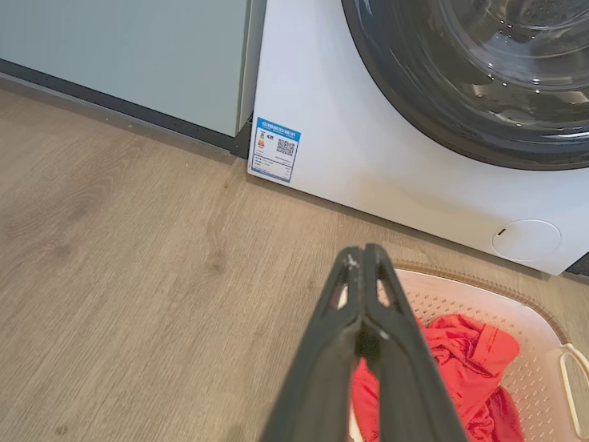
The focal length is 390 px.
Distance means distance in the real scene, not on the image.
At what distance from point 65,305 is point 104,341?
72mm

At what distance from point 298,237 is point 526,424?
1.385ft

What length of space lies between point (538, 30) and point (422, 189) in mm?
276

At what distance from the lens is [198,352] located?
0.524 meters

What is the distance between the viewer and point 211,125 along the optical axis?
0.654m

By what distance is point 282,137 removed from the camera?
2.007 ft

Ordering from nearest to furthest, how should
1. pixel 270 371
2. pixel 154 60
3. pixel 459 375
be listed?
1. pixel 459 375
2. pixel 270 371
3. pixel 154 60

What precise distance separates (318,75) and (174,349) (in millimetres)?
392

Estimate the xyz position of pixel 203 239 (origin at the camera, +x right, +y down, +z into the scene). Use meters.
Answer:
(-0.134, 0.027, 0.635)

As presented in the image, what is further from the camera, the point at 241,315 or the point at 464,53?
the point at 241,315

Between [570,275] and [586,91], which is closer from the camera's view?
[586,91]

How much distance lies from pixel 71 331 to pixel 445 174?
531mm

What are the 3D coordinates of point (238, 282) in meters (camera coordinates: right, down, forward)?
(-0.077, 0.088, 0.595)

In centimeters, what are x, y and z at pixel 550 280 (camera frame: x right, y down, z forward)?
(49.9, 12.0, 69.4)

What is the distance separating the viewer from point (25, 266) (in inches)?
22.49

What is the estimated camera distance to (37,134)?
72.0 cm

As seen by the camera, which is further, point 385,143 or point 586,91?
point 385,143

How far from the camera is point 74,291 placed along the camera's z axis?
55.7 cm

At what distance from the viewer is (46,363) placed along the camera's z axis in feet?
1.635

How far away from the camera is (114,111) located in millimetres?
776

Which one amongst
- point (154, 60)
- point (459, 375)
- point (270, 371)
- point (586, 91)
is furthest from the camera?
point (154, 60)

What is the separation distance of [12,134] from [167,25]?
35.2 centimetres

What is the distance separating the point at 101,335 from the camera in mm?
526
